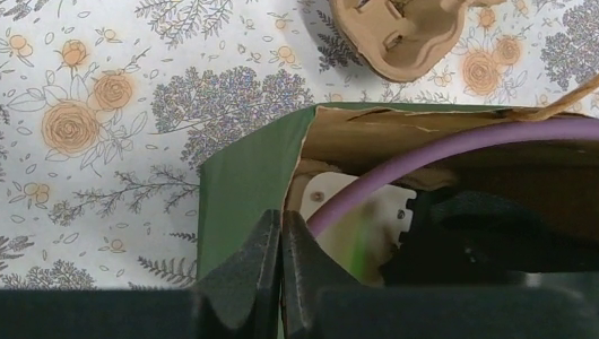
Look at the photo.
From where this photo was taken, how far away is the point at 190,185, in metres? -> 0.379 metres, roughly.
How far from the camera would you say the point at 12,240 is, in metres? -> Around 0.339 metres.
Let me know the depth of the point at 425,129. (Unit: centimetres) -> Close to 18.6 centimetres.
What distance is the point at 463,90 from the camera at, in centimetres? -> That's 46.1 centimetres.
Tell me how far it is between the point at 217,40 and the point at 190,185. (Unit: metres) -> roughly 0.120 metres
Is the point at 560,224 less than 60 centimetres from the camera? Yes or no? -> yes
